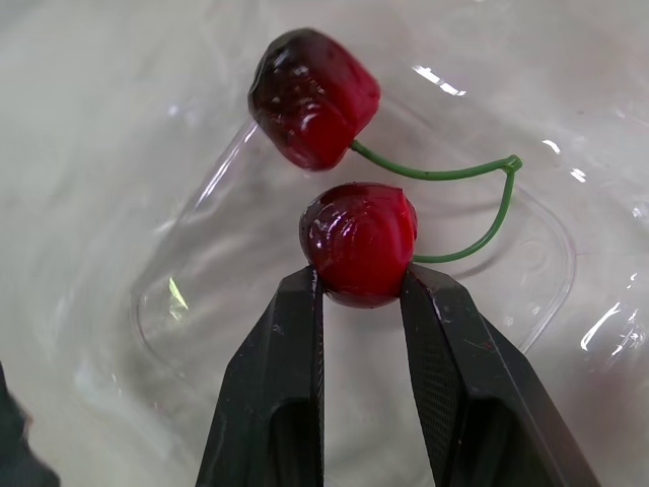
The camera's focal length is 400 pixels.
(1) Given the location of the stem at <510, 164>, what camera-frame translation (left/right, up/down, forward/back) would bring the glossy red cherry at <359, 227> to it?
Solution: 4.4 centimetres right, 1.8 centimetres up and 2.2 centimetres forward
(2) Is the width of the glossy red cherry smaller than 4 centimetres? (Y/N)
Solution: Y
